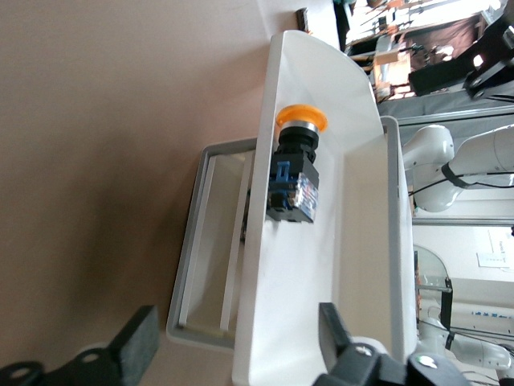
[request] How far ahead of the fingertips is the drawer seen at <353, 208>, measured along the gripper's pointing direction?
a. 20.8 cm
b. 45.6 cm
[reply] a.
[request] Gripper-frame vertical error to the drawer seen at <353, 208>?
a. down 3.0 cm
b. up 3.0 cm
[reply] b.
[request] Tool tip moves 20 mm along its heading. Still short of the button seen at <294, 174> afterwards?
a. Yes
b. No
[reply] a.
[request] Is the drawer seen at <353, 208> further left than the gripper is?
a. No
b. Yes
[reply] a.
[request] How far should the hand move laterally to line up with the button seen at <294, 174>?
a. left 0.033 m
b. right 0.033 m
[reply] b.
